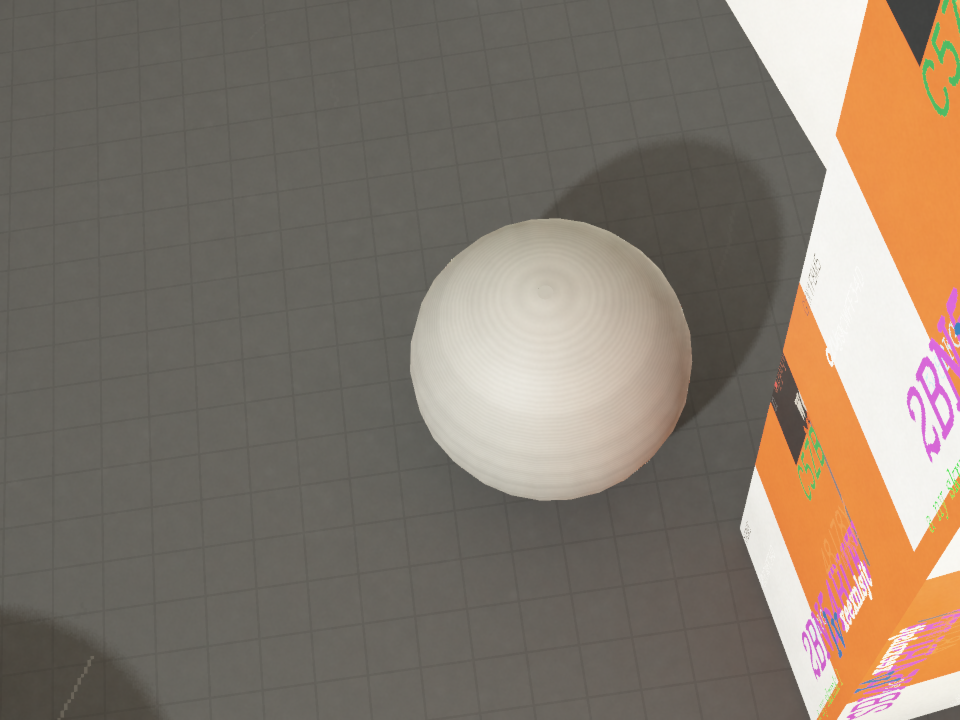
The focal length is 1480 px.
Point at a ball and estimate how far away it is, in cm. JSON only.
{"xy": [551, 359], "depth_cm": 27.2}
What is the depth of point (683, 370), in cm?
28.8
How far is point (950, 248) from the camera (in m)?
0.155
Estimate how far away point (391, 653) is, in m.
0.306
